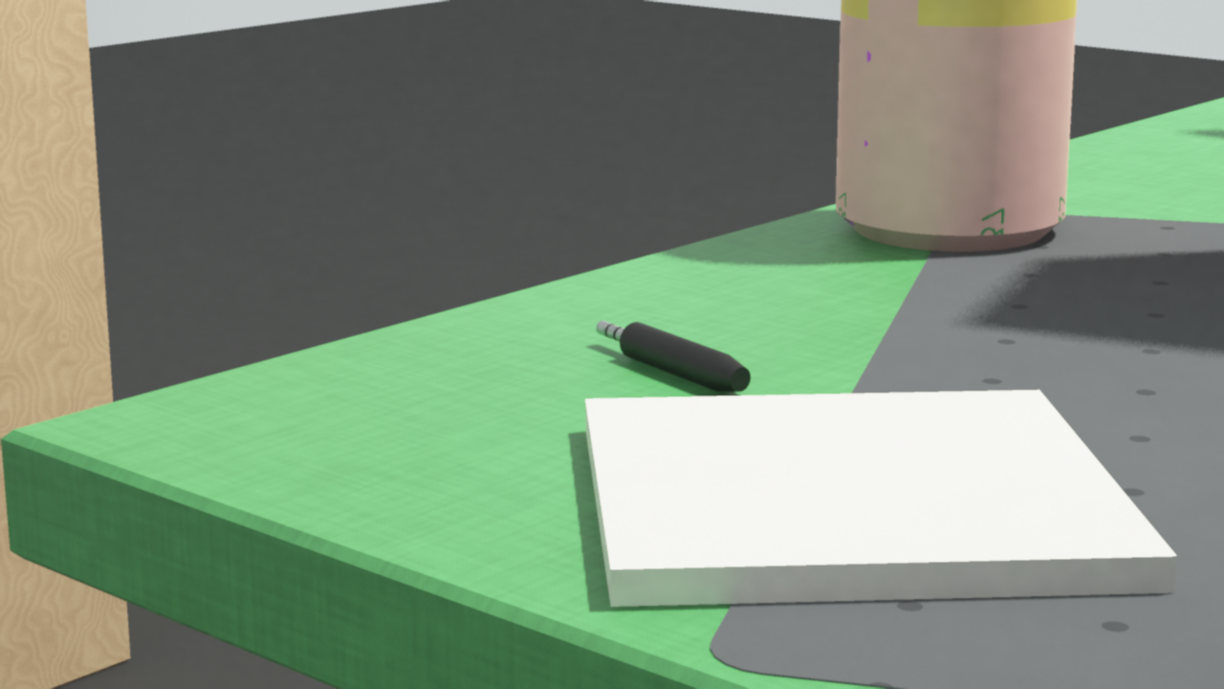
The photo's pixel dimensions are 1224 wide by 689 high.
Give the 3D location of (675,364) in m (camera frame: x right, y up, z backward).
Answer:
(0.015, -0.004, -0.502)

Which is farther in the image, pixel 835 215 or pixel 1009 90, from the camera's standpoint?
pixel 835 215

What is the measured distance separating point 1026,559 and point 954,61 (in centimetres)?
25.5

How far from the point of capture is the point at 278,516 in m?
0.419

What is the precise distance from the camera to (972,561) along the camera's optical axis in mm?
377

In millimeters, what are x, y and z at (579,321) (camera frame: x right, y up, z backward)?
(-8, 6, -555)

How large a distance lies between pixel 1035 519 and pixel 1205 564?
0.102 feet

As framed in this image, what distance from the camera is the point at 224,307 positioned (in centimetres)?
311.8

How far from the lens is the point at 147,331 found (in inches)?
118.00

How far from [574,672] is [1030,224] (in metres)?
0.297

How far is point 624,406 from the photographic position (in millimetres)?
462

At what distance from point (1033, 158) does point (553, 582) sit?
0.279 meters

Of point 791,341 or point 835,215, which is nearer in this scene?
point 791,341

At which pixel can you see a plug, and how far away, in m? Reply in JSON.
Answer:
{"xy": [678, 356], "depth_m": 0.501}

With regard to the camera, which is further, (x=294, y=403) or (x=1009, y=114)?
(x=1009, y=114)

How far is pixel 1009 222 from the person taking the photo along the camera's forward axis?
61.8 centimetres

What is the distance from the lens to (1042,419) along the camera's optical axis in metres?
0.452

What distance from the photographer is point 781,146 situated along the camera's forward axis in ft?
14.036
